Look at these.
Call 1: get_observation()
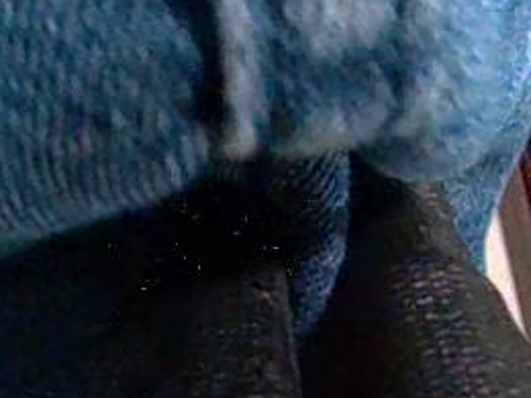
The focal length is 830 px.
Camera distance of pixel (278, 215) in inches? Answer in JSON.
{"value_in": 3}
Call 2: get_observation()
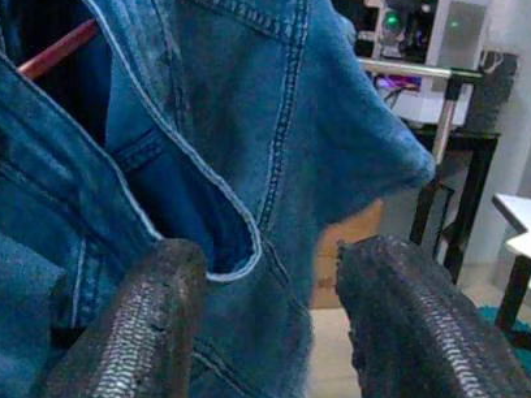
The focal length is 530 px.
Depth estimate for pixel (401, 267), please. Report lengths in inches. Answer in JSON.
{"value_in": 3}
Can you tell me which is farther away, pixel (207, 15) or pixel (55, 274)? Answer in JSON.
{"value": "pixel (207, 15)"}
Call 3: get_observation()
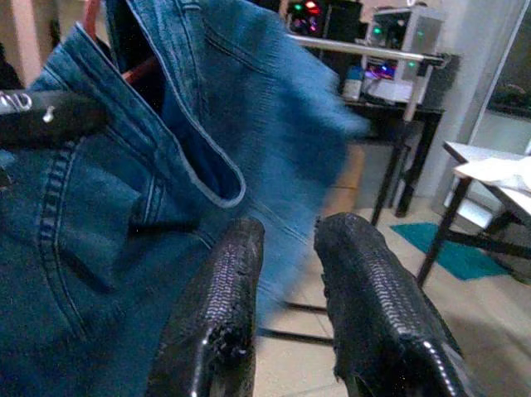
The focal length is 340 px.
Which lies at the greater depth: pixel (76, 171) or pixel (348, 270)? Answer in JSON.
{"value": "pixel (76, 171)"}
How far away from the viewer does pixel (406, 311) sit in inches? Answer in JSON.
{"value_in": 2}
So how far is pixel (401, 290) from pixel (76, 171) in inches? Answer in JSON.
{"value_in": 7}
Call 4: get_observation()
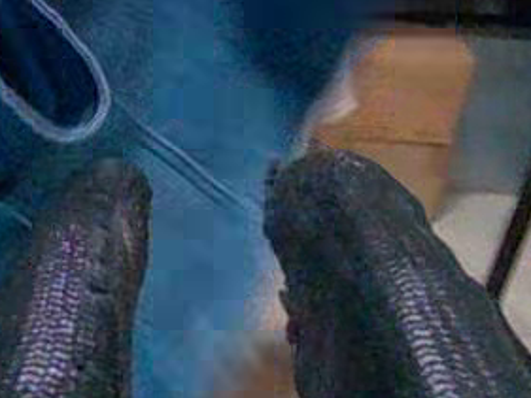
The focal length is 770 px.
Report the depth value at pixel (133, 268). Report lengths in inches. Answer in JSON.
{"value_in": 3}
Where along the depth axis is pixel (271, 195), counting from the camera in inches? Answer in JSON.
{"value_in": 4}
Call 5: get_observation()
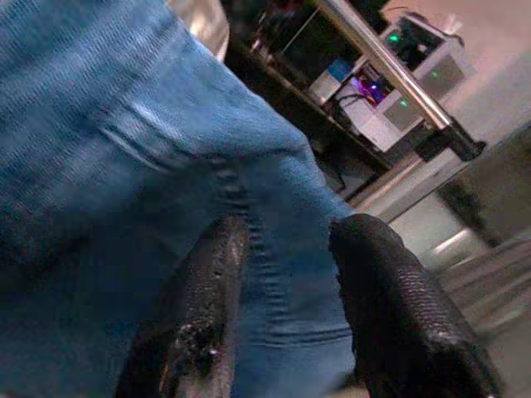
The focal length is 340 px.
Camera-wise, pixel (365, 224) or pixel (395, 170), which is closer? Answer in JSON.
{"value": "pixel (365, 224)"}
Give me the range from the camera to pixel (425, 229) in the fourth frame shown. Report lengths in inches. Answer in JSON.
{"value_in": 3}
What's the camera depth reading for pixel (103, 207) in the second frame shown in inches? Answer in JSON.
{"value_in": 8}
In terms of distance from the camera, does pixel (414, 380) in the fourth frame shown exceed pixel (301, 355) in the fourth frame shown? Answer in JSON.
{"value": false}
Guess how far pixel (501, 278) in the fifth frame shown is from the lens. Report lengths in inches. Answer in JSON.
{"value_in": 43}
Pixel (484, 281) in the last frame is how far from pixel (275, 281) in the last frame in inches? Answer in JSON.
{"value_in": 49}
